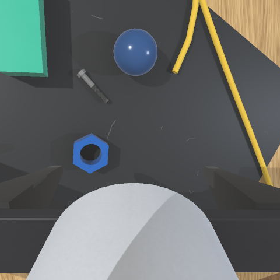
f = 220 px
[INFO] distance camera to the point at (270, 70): 26.2 cm.
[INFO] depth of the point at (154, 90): 23.0 cm.
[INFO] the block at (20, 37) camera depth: 16.8 cm.
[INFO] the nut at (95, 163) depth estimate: 21.2 cm.
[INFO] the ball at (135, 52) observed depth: 18.1 cm.
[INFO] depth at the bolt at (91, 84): 20.7 cm.
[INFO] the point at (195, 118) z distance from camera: 24.7 cm.
